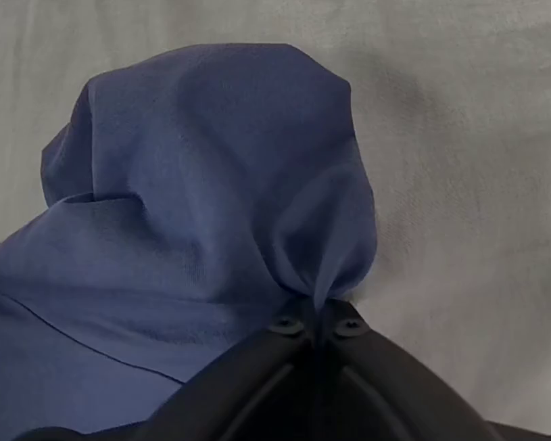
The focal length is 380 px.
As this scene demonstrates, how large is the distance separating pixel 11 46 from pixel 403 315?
0.943 ft

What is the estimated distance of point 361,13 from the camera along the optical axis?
17.1cm

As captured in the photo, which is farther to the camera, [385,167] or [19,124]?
[19,124]

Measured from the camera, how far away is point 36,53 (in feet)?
0.667

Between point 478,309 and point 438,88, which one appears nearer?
point 478,309

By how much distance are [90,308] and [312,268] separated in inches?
3.78

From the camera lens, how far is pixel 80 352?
15.4cm

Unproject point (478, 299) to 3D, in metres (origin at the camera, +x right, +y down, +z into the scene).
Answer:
(0.074, 0.033, 0.130)

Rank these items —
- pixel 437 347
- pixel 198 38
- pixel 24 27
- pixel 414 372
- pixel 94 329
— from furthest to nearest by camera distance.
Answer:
pixel 24 27 > pixel 198 38 > pixel 94 329 > pixel 437 347 > pixel 414 372

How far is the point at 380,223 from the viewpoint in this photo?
0.144m

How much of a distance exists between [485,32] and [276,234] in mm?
147

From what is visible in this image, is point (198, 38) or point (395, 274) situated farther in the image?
point (198, 38)

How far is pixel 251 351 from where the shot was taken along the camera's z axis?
8.9cm

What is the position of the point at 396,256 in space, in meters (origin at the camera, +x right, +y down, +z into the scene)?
(0.045, 0.014, 0.140)

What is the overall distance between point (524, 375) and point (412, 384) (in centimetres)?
8.6

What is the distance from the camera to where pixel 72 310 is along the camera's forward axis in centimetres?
15.1

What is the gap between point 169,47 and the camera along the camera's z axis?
0.606 feet

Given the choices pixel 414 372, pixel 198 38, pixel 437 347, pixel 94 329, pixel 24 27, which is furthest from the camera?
pixel 24 27

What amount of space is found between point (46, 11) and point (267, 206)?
0.231m

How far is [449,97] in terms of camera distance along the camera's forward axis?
0.497 feet

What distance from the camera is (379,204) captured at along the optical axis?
0.146 meters

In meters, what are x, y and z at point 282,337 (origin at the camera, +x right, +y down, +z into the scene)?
(0.001, 0.029, 0.095)

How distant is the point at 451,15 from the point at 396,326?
15.2 centimetres
